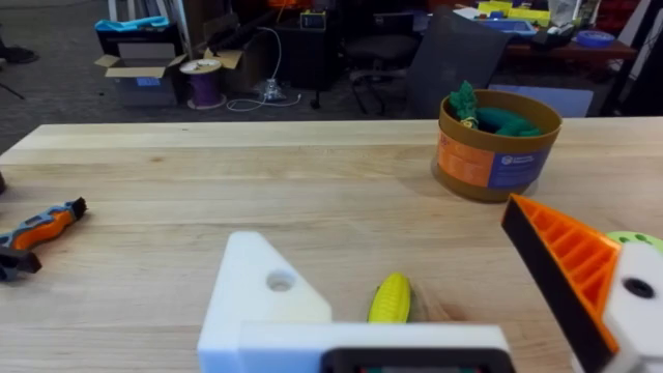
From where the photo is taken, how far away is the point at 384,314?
1.014 feet

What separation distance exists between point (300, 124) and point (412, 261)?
13.64 inches

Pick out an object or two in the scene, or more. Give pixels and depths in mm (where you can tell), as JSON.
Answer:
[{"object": "orange-brown bucket", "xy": [496, 147], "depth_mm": 416}, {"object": "yellow-green vegetable", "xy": [391, 302], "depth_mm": 321}, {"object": "bare white holder", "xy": [260, 295]}]

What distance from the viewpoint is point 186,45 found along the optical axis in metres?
2.999

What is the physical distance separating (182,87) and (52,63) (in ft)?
6.129

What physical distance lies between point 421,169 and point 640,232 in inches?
10.20

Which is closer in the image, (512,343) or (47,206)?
(512,343)

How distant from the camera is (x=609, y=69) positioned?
290.8 centimetres

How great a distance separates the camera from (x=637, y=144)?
58.8cm

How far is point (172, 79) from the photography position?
284.3 centimetres

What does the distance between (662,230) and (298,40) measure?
9.420ft

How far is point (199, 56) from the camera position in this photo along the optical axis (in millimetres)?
3028

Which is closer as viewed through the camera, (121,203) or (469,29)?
(121,203)

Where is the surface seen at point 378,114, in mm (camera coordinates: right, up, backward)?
(363, 550, -2742)

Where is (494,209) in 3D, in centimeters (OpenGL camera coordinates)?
(20.3, -2.4, -46.1)

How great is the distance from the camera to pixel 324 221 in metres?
0.448

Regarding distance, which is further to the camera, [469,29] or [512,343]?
[469,29]

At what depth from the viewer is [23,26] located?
16.351ft
